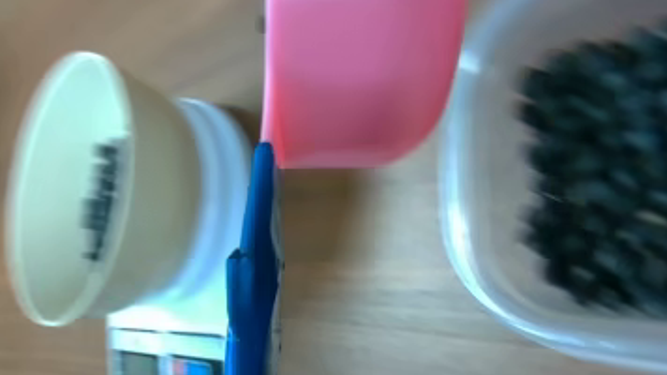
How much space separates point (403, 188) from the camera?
31.0cm

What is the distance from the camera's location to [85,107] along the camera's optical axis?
40.5 cm

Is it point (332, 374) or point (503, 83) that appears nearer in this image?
point (503, 83)

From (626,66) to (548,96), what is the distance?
0.024 metres

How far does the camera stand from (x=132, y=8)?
21.56 inches

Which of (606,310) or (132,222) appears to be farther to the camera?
(132,222)

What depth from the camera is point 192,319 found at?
374mm

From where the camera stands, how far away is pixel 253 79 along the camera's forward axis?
0.407m

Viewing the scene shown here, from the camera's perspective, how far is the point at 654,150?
0.657 feet

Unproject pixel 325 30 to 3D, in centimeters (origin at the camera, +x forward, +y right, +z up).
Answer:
(12.6, -0.2, 3.1)

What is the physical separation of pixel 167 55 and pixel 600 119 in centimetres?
36.8

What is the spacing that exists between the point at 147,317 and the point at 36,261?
0.087m

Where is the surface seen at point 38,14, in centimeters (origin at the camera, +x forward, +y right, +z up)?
(73.2, -36.9, 21.8)

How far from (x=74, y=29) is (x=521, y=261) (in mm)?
584

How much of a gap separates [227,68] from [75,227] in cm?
16.0

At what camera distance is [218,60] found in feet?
1.438

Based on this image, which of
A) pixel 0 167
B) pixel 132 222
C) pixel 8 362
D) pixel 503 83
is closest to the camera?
pixel 503 83

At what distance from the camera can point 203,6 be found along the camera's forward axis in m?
0.463

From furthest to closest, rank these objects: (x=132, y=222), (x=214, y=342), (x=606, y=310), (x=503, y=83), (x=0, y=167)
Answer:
(x=0, y=167), (x=214, y=342), (x=132, y=222), (x=503, y=83), (x=606, y=310)

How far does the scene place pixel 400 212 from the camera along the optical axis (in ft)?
1.015

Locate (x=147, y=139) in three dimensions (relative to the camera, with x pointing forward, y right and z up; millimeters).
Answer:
(312, -98, 25)

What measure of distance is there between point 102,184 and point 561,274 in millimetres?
312

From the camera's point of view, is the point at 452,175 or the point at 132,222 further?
the point at 132,222
